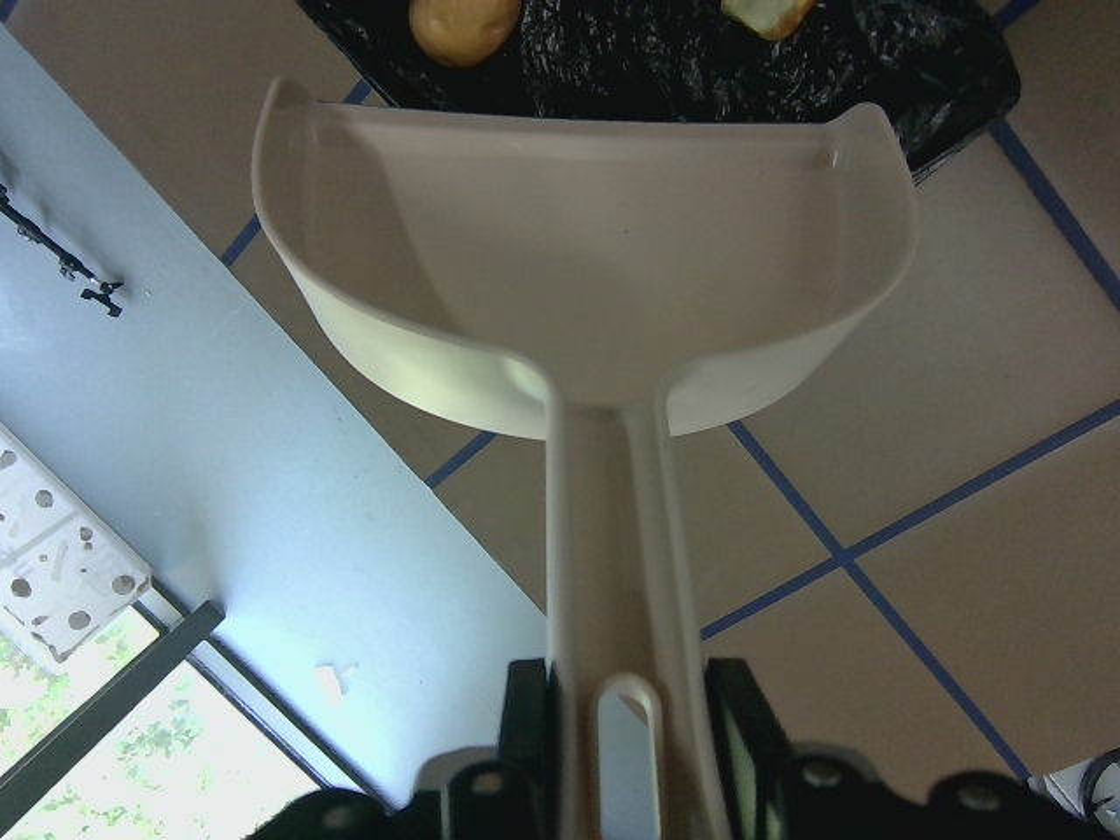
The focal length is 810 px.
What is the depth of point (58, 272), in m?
1.673
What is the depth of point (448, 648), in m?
1.781
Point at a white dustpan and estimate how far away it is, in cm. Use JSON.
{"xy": [597, 289], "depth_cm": 24.2}
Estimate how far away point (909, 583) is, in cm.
59.7
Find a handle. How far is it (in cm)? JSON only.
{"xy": [623, 634], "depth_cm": 15.1}
